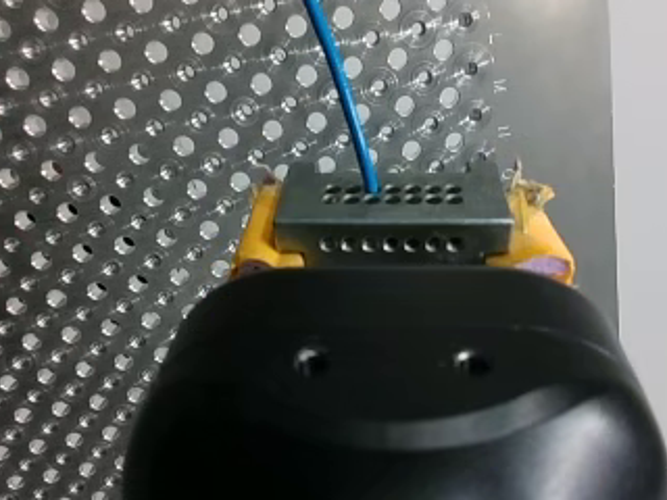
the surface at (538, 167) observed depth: 288 mm
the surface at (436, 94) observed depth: 277 mm
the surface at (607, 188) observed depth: 291 mm
